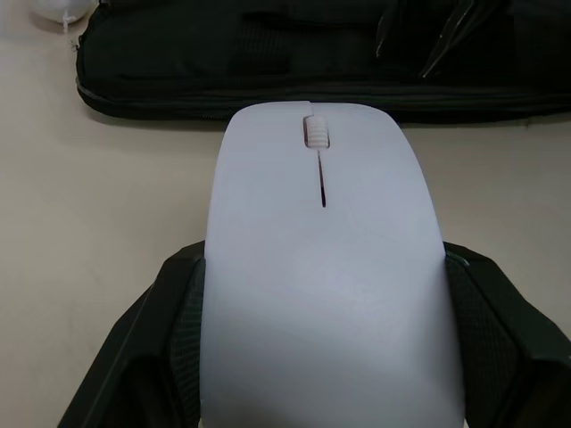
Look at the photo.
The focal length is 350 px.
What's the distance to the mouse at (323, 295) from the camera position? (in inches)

2.8 inches

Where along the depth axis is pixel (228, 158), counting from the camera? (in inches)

3.7 inches

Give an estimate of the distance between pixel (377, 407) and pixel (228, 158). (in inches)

2.7 inches

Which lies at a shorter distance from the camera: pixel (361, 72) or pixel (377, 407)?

pixel (377, 407)

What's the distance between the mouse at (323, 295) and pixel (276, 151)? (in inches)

1.6 inches

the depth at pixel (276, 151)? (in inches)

3.7 inches

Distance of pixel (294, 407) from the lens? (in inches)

2.7 inches

